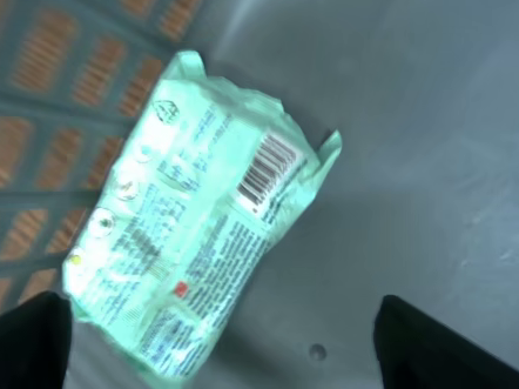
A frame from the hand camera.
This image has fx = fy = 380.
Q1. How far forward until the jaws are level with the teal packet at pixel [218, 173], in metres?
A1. 0.058 m

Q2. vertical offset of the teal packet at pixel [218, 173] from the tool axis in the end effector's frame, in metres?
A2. 0.011 m up

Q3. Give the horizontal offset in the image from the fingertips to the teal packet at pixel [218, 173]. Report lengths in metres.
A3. 0.001 m to the right

